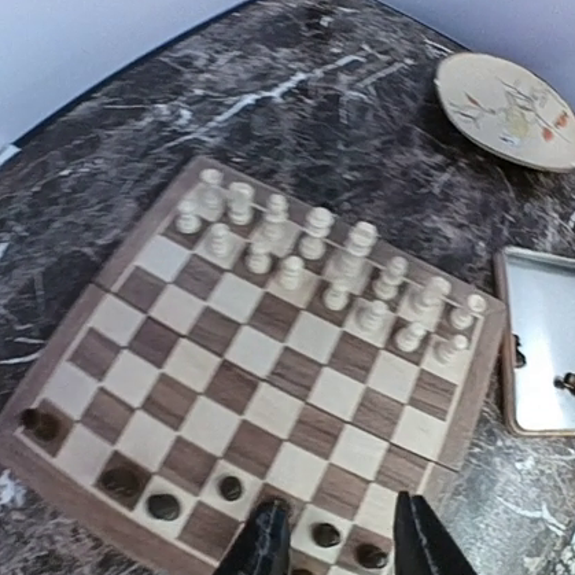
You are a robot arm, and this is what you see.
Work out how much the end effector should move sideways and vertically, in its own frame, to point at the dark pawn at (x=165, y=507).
To center the dark pawn at (x=165, y=507) on the tool axis, the gripper moves 10.2 centimeters to the left and 14.3 centimeters down.
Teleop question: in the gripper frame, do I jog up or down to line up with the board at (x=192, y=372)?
For pointing at the board at (x=192, y=372), the required vertical shift in the tool frame is down.
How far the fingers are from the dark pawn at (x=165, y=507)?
20.3 centimeters in a straight line.
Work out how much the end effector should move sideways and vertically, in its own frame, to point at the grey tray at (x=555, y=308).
Shift 20.1 centimeters to the right and 10.9 centimeters down.
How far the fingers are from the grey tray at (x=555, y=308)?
36.9 centimeters in a straight line.
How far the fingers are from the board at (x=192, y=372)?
22.2 centimeters in a straight line.
